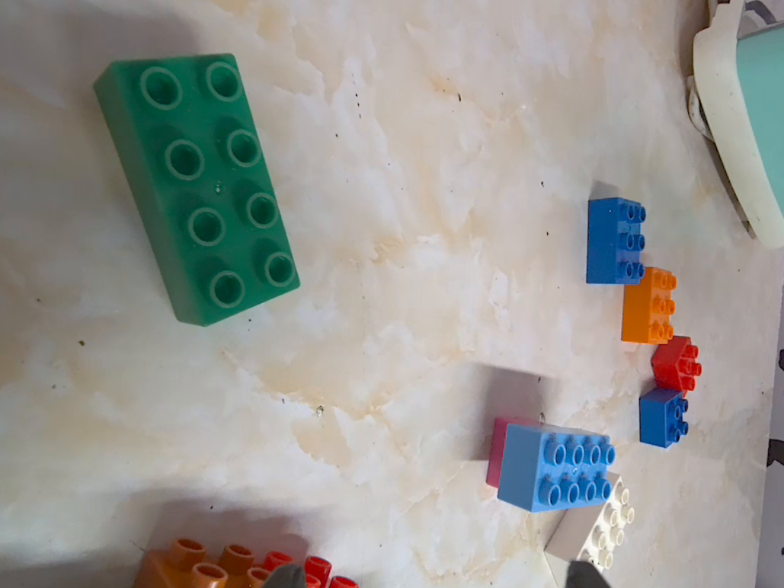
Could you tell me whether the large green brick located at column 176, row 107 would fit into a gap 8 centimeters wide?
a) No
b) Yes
b)
